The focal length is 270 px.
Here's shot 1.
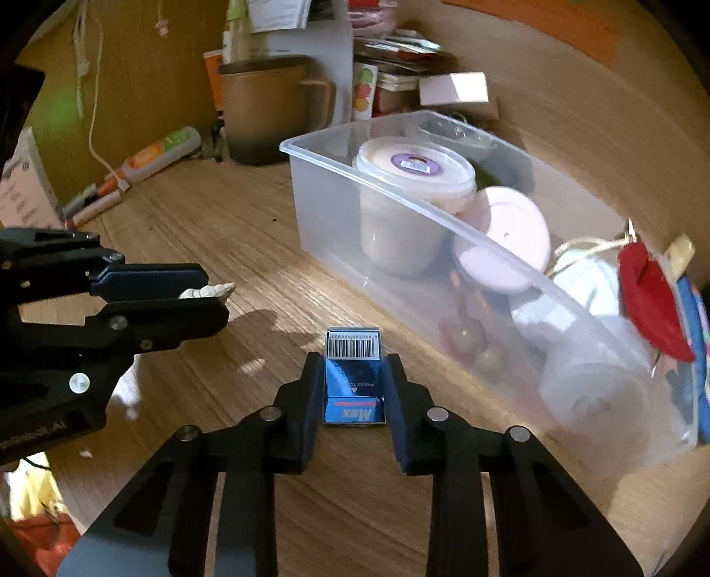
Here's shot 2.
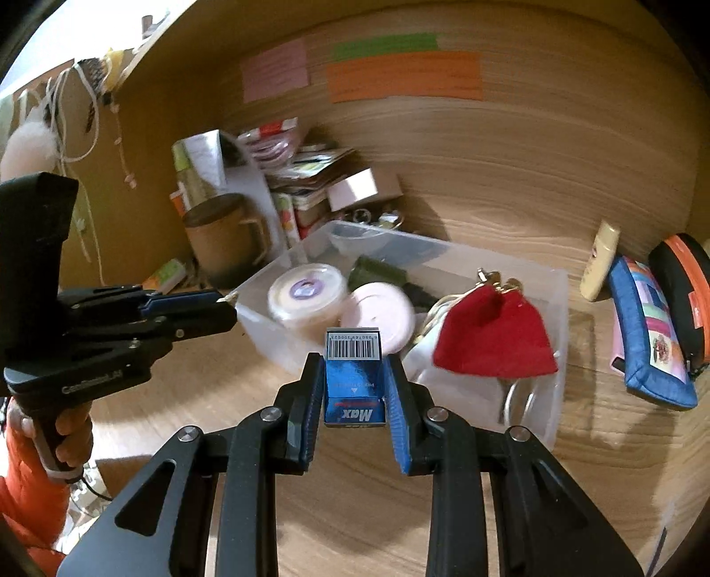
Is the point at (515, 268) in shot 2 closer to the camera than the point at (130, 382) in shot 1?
No
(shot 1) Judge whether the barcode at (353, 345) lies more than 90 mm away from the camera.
Yes
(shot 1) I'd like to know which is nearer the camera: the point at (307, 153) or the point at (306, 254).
The point at (307, 153)
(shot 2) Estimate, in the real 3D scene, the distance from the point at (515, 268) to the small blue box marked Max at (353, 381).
184 mm
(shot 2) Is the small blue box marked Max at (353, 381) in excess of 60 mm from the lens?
Yes
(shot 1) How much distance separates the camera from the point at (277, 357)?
131 mm
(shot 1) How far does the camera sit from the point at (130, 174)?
221 mm
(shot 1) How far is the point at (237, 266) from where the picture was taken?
165 mm
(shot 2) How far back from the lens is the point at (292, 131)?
313 mm
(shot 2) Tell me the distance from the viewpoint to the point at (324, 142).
366 mm
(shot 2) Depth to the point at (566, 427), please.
153 mm
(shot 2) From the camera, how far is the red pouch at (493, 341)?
148 mm
